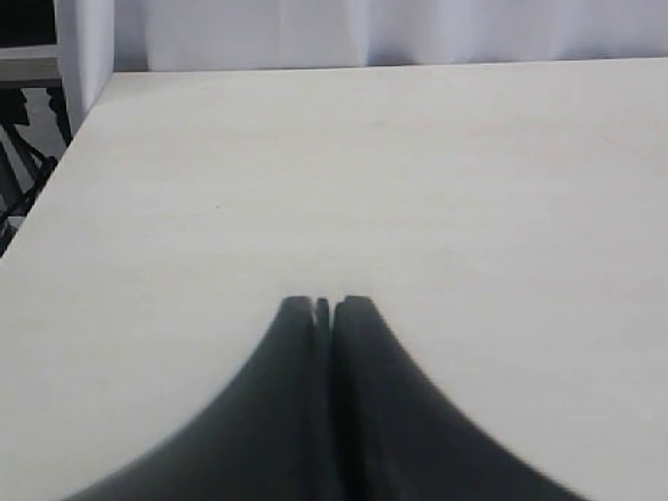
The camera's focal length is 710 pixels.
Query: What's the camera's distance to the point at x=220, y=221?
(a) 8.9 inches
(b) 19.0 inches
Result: (b)
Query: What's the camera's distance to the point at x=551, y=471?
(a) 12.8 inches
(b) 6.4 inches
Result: (a)
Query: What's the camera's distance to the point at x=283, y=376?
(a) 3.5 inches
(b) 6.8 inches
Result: (a)
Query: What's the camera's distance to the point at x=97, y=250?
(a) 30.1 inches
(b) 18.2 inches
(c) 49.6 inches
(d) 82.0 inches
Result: (b)
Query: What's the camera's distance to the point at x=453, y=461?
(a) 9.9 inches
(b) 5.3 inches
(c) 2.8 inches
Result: (c)
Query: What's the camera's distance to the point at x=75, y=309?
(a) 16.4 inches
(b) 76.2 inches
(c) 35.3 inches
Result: (a)
